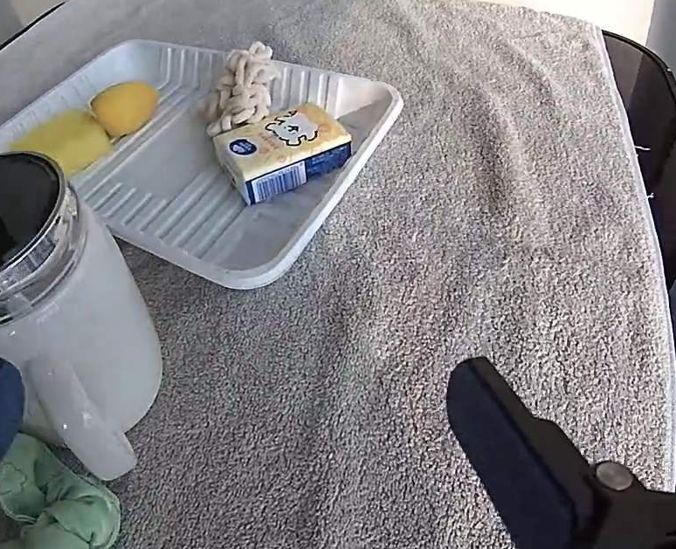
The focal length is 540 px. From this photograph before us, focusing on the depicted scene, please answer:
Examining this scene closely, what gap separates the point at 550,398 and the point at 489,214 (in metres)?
0.122

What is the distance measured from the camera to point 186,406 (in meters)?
0.240

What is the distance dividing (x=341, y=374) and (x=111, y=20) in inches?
20.35

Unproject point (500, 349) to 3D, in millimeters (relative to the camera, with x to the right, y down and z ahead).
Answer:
(82, 38, 260)

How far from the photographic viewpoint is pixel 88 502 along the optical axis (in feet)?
0.553

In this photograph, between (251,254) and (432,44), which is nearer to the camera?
(251,254)

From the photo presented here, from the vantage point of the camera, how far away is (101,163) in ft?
1.170

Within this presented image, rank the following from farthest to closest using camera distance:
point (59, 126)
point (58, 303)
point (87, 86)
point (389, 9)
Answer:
point (389, 9), point (87, 86), point (59, 126), point (58, 303)

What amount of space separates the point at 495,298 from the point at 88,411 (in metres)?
0.206

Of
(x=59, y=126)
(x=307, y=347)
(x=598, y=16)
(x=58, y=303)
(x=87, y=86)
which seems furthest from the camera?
(x=598, y=16)

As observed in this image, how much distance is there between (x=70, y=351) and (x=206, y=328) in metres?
0.100

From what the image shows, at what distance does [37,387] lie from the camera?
0.522ft

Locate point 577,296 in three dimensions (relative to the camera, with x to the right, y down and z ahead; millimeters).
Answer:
(133, 15, 276)

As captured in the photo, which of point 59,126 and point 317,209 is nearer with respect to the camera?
point 317,209

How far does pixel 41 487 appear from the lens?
172 mm

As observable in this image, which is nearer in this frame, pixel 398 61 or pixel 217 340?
pixel 217 340

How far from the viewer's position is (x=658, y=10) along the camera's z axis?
52.8cm

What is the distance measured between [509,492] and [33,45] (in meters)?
0.648

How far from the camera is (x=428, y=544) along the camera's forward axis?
0.657 ft

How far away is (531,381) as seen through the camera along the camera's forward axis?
0.246 meters

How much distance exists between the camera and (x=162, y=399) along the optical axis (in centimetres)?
24.4

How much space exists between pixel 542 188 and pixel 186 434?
0.259m

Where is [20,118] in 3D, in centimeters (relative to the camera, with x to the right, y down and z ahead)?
(-24.8, -12.1, 35.6)
